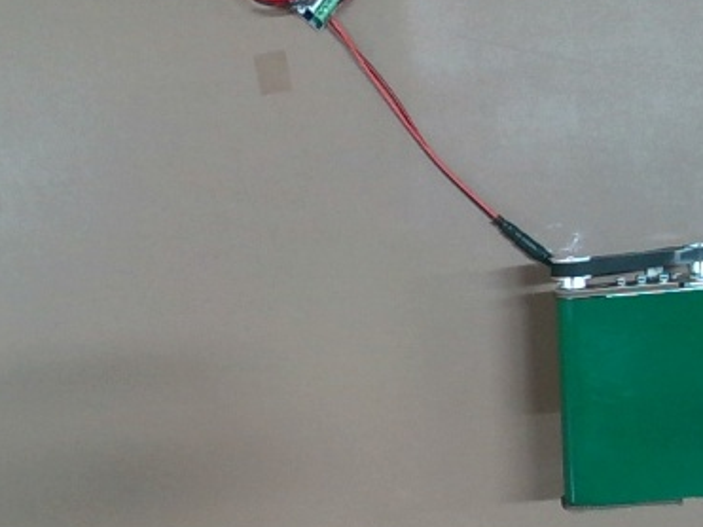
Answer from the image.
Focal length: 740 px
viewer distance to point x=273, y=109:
0.558 meters.
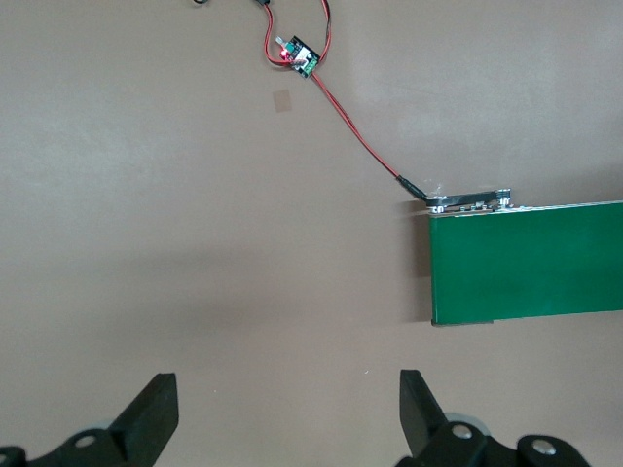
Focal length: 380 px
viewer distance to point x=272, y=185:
0.560 meters.
